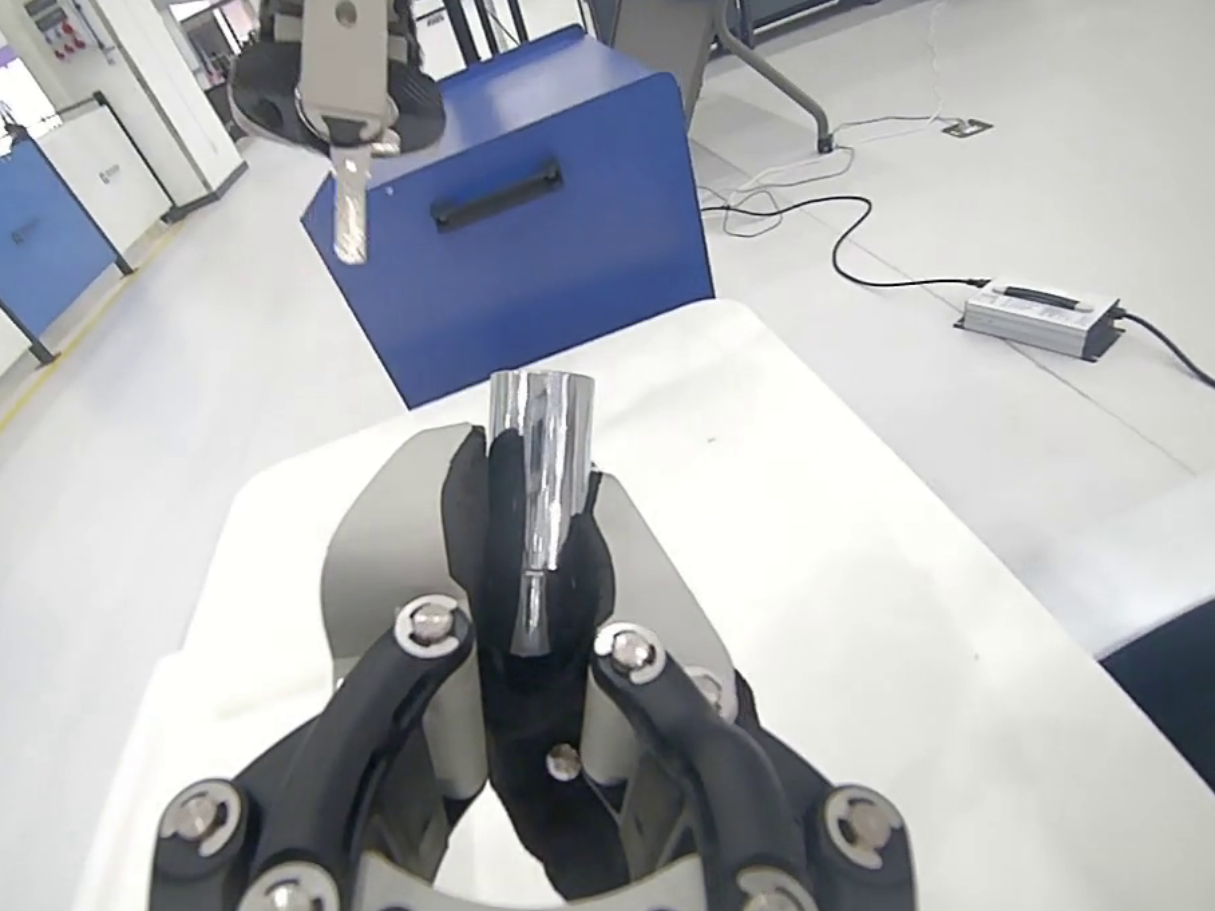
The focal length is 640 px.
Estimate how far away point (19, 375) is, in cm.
371.5
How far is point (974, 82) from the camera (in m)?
2.40
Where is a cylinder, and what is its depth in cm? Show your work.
Pixel: (546, 407)
Opposite edges: (541, 371), (541, 654)
Size in pixels = 654 - 371 = 283 px
Real size ≈ 5.0 cm
Distance from the camera = focal length × real size / size in pixels = 640 × 5.0 / 283 = 11.3 cm
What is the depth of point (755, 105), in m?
2.96
